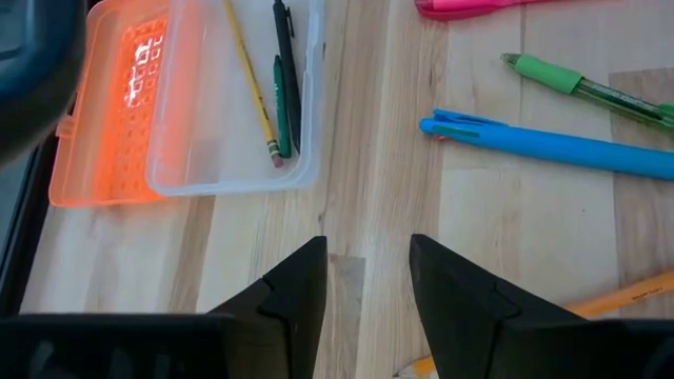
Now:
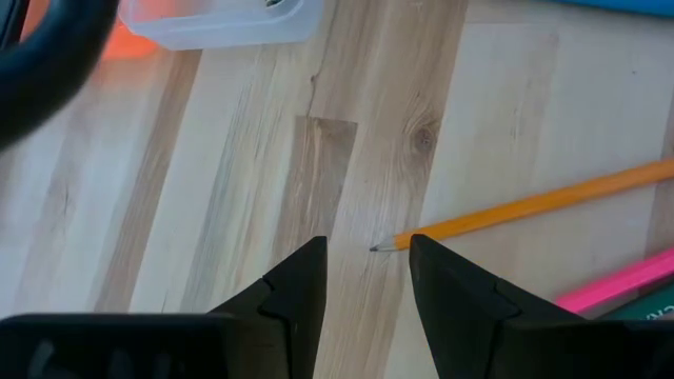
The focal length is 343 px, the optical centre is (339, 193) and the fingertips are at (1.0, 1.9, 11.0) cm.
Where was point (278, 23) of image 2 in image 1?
[287, 183]
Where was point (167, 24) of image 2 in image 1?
[191, 189]
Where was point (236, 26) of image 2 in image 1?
[250, 186]
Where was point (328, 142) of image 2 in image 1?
[341, 277]
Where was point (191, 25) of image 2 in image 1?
[210, 188]
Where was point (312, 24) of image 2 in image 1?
[314, 175]
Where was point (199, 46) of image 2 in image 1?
[213, 193]
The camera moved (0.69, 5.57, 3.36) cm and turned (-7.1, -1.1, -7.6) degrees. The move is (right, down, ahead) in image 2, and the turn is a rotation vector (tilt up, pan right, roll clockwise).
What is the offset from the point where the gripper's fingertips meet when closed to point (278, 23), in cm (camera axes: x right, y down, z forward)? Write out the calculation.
Same point in image 1: (287, 183)
Lens distortion: small
With the camera's turn undone = (287, 183) rotated by (7.1, 1.1, 7.6) degrees = (298, 134)
Parallax in y = 134 - 23 = 111 px
Pixels from centre = 134 - 193 = -59 px
Depth = (focal length · move down - pixels from centre · move ahead) / parallax = (343 · 5.57 - (-59) · 3.36) / 111 = (1910.51 - (-198.24)) / 111 = 2108.75 / 111 = 19.0 cm
Right of the camera = (x - centre x) · depth / focal length = (278 - 339) · 19.0 / 343 = -3.4 cm
Down from the camera = (y - centre y) · depth / focal length = (23 - 193) · 19.0 / 343 = -9.4 cm
Offset = (right, down, depth) - fingertips = (-3.4, -9.4, 19.0) - (1.0, 1.9, 11.0) = (-4.4, -11.3, 8.0) cm
Between the fingers? no
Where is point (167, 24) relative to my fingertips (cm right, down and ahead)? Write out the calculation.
Same point in image 1: (191, 189)
Lens distortion: small
With the camera's turn undone = (191, 189) rotated by (7.1, 1.1, 7.6) degrees = (202, 127)
Parallax in y = 127 - 24 = 103 px
Pixels from centre = 127 - 193 = -66 px
Depth = (focal length · move down - pixels from centre · move ahead) / parallax = (343 · 5.57 - (-66) · 3.36) / 103 = (1910.51 - (-221.76)) / 103 = 2132.27 / 103 = 20.7 cm
Right of the camera ≈ -10.5 cm
Down from the camera ≈ -10.4 cm
Offset = (right, down, depth) - fingertips = (-10.5, -10.4, 20.7) - (1.0, 1.9, 11.0) = (-11.5, -12.3, 9.7) cm
Between the fingers? no
